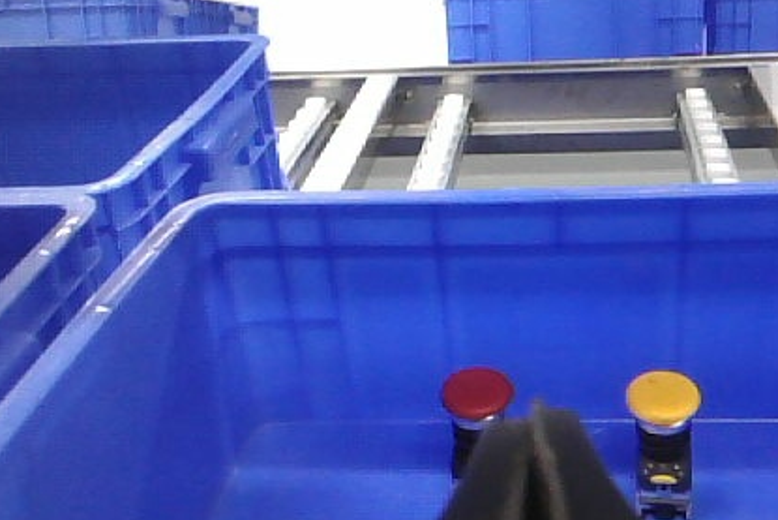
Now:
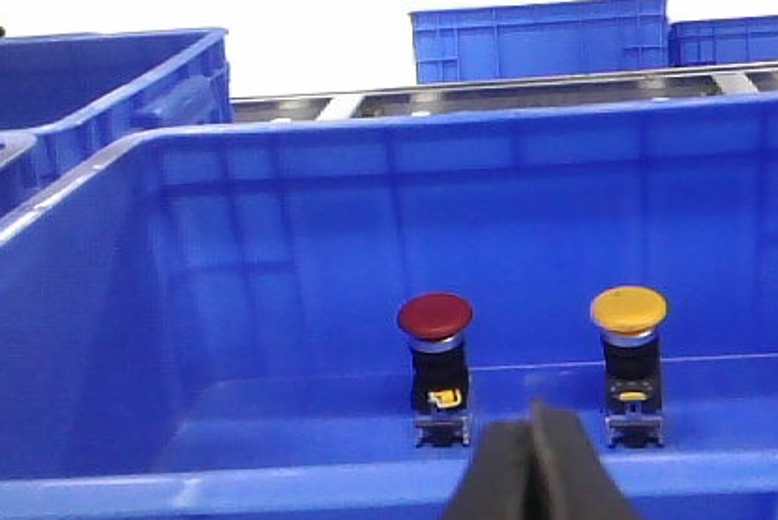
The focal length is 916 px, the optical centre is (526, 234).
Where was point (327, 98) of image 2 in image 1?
[360, 78]
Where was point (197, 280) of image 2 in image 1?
[248, 334]
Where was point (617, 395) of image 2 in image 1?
[649, 477]
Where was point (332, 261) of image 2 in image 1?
[377, 321]
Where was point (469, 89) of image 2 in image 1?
[501, 72]
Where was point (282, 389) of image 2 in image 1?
[327, 434]
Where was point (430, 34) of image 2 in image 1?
out of view
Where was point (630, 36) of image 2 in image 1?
[665, 5]
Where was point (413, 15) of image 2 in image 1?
out of view
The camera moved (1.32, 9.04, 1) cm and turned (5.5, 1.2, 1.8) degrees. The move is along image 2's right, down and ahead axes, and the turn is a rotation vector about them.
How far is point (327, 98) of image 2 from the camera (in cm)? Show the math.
Same point in image 1: (360, 78)
Lens distortion: small
Corrected for the turn = (360, 78) rotated by (-5.5, -1.2, -1.8) degrees = (339, 172)
Parallax in y = 172 - 98 = 74 px
Pixels from centre = 172 - 234 = -62 px
Depth = (focal length * move down - pixels from centre * move ahead) / parallax = (916 * 9.04 - (-62) * 1) / 74 = (8280.64 - (-62)) / 74 = 8342.64 / 74 = 112.7 cm
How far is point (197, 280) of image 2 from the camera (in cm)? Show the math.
Same point in image 1: (248, 334)
Lens distortion: small
Corrected for the turn = (248, 334) rotated by (-5.5, -1.2, -1.8) degrees = (227, 434)
Parallax in y = 434 - 280 = 154 px
Pixels from centre = 434 - 234 = 200 px
Depth = (focal length * move down - pixels from centre * move ahead) / parallax = (916 * 9.04 - 200 * 1) / 154 = (8280.64 - 200) / 154 = 8080.64 / 154 = 52.5 cm
